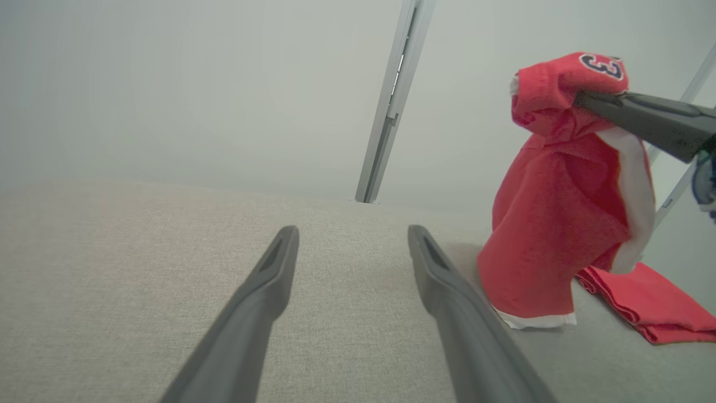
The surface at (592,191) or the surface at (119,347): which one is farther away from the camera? The surface at (592,191)
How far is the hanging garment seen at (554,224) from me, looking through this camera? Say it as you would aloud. Twenty-four centimetres
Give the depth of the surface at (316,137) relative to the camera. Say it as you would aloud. Seventy-three centimetres
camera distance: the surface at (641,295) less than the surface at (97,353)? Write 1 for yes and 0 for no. 0
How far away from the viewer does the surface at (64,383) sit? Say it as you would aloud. Sixteen centimetres
